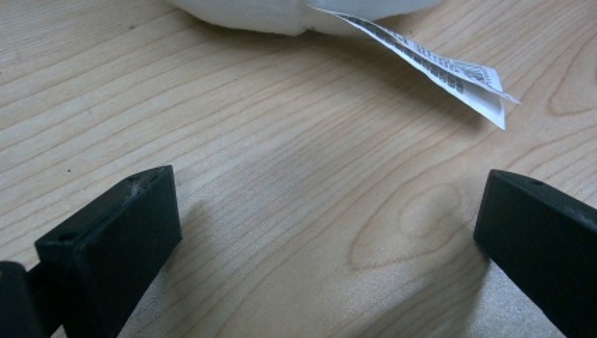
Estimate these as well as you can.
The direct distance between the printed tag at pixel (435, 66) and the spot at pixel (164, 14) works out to 11.9 cm.
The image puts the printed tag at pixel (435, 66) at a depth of 11.4 cm.
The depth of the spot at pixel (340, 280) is 9.0 cm.
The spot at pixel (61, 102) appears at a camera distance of 11.7 cm.
